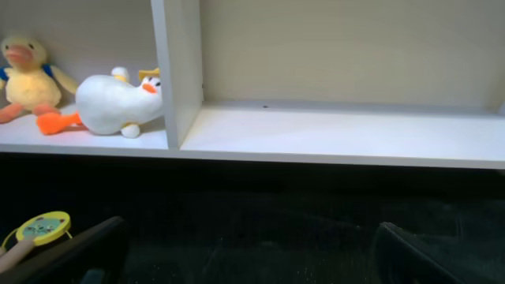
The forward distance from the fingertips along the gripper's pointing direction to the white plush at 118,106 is 22.7 cm.
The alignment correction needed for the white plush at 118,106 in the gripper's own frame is 16.9 cm to the left and 3.5 cm down.
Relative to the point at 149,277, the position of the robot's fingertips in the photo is higher.
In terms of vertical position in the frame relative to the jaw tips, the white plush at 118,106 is further up.
